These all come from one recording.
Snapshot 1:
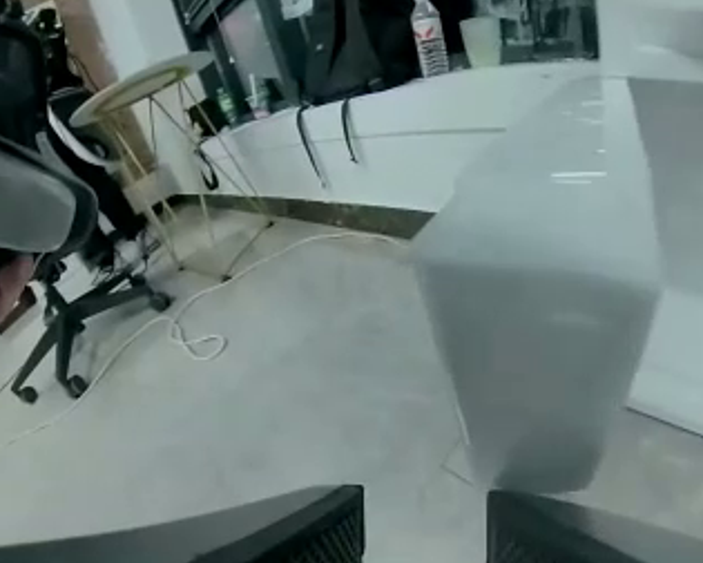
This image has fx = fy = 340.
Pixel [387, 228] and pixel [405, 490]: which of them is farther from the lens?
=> pixel [387, 228]
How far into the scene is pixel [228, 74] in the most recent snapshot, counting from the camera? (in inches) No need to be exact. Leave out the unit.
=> 75
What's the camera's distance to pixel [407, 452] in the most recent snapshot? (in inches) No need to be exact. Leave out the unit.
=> 17
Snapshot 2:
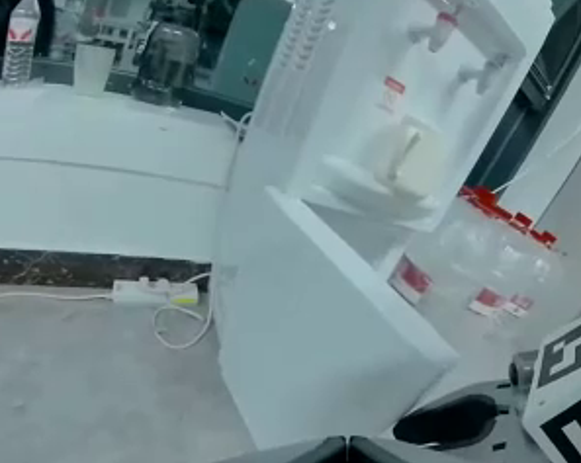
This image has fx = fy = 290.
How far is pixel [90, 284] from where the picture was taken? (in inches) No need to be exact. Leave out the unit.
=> 25
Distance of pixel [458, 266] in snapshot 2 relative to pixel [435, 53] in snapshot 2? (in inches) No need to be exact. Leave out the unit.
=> 21
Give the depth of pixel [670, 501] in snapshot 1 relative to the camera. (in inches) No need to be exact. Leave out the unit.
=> 8
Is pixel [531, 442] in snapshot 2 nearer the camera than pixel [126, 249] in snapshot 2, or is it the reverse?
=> pixel [531, 442] in snapshot 2
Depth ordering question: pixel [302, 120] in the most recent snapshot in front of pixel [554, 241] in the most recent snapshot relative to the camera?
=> yes
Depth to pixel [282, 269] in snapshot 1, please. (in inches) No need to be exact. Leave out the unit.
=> 41
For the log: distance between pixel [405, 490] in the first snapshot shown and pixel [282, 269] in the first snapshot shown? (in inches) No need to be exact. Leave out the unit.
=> 31
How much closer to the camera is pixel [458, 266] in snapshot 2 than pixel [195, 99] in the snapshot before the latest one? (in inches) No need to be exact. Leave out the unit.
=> 46
